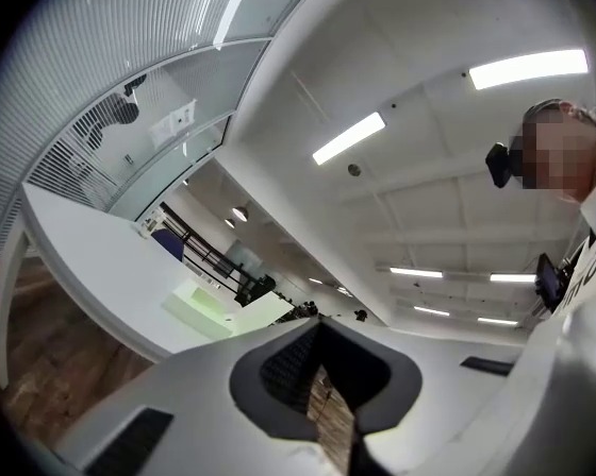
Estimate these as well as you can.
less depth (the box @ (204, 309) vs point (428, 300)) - The box @ (204, 309)
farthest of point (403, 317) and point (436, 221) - Point (403, 317)
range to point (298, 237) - 3.39 meters
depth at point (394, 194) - 2.74 meters
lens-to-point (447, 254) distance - 2.89 meters
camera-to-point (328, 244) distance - 3.87 meters
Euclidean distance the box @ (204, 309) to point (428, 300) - 6.66 meters
